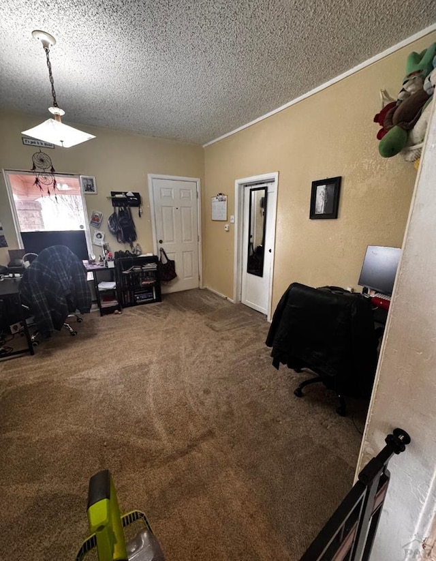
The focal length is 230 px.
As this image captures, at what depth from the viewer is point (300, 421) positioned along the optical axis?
173 cm

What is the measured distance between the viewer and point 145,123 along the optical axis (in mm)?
3246

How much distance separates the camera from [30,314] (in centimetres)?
266

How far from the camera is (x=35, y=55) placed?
1864 millimetres

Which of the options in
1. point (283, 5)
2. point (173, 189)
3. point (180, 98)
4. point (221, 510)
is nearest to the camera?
point (221, 510)

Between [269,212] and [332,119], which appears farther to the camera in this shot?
[269,212]

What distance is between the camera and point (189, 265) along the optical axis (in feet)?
15.2

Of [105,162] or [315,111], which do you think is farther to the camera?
[105,162]

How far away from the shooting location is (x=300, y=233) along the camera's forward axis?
2.71 metres

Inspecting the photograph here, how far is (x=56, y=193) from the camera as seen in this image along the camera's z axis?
131 inches

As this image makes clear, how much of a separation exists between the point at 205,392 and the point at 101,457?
33.1 inches

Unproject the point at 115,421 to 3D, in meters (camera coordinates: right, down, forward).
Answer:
(-0.76, 1.05, 1.71)

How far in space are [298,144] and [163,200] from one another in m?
2.40

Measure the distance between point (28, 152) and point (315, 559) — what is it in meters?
4.36

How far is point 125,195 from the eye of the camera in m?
3.72

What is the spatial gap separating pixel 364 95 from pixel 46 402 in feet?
12.1

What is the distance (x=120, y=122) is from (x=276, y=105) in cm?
213

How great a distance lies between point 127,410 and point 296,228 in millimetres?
2496

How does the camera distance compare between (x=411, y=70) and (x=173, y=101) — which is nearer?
(x=411, y=70)

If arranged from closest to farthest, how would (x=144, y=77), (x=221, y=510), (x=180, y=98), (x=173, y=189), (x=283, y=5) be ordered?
(x=221, y=510), (x=283, y=5), (x=144, y=77), (x=180, y=98), (x=173, y=189)

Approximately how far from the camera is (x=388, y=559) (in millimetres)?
744

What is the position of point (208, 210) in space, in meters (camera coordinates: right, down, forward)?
(-0.19, -1.33, 4.37)

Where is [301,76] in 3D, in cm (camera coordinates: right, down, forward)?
(77, -188, 212)
